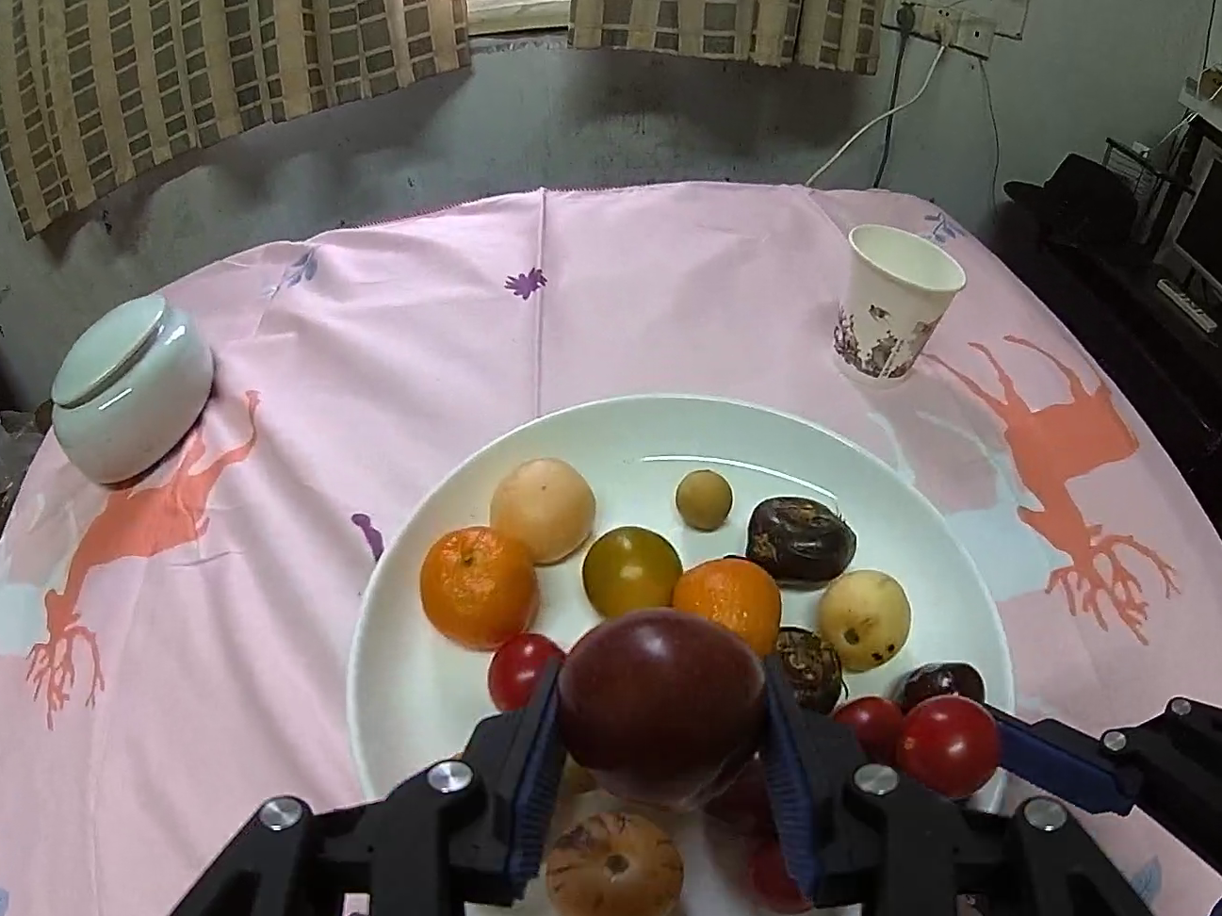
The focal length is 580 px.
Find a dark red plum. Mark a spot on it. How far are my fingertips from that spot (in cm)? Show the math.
Where the fingertips would meet: at (658, 671), depth ≈ 13.1 cm
Dark red plum: at (661, 706), depth ≈ 9.3 cm
Ahead = object depth - fingertip depth = 9.3 - 13.1 = -3.8 cm
Right of the fingertips ≈ 0.1 cm
Down from the fingertips ≈ -0.4 cm
Straight-line distance = √(ahead² + right² + down²) = √((-3.8)² + 0.1² + (-0.4)²) = 3.8 cm
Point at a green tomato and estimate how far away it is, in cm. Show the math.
Position in the image: (630, 568)
Edge pixels: (582, 580), (678, 559)
Apparent span = √((678 - 582)² + (580 - 559)²) = 98 px
Actual span ≈ 3.7 cm
Distance from the camera = focal length × actual span / apparent span = 580 × 3.7 / 98 = 21.9 cm
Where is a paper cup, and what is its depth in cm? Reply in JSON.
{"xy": [897, 309], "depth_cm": 28.3}
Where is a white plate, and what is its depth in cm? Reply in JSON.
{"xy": [936, 532], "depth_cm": 23.8}
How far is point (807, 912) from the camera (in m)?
0.163
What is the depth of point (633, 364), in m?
0.333
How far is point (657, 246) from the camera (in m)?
0.410
